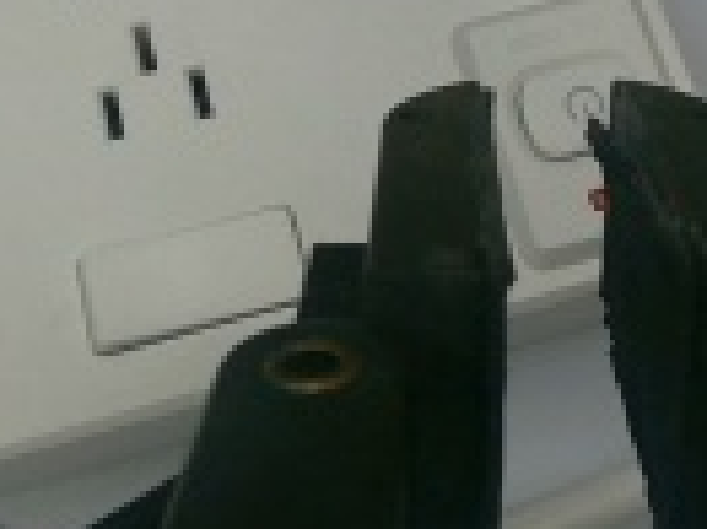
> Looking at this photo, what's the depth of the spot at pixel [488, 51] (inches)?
Around 6.6 inches
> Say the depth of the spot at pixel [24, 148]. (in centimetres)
Around 16.7 centimetres
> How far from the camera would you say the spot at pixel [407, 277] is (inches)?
Around 3.0 inches
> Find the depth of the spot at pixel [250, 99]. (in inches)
Around 6.6 inches
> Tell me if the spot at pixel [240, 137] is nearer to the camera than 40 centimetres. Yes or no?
Yes
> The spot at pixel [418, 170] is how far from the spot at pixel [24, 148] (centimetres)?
Around 9.3 centimetres
